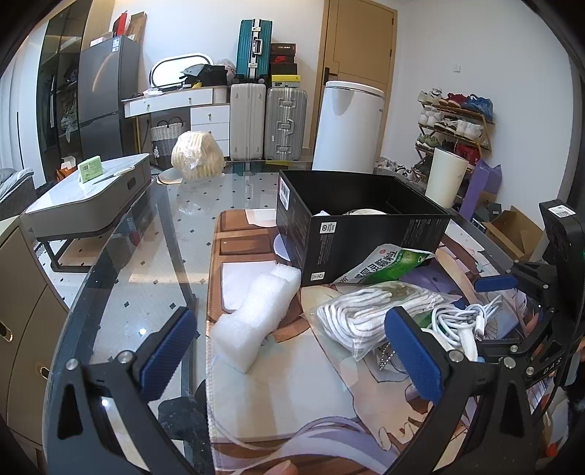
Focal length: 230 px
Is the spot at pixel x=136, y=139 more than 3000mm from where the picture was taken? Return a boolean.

False

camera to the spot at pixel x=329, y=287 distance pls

That's 207mm.

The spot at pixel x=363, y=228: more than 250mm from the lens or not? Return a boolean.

False

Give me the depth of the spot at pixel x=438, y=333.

125mm, roughly.

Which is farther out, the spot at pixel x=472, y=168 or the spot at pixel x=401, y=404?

I think the spot at pixel x=472, y=168.

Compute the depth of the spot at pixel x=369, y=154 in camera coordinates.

Somewhere near 440mm.

